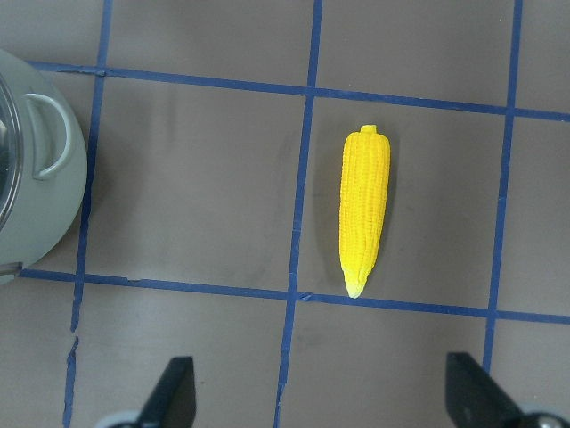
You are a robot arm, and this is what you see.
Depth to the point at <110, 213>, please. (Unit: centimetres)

about 48 cm

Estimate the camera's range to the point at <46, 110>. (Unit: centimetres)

about 37 cm

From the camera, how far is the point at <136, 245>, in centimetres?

about 48 cm

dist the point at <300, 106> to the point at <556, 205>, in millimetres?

about 324 mm

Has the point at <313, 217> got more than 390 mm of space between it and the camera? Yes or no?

yes

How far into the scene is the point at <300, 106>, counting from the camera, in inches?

about 19 in

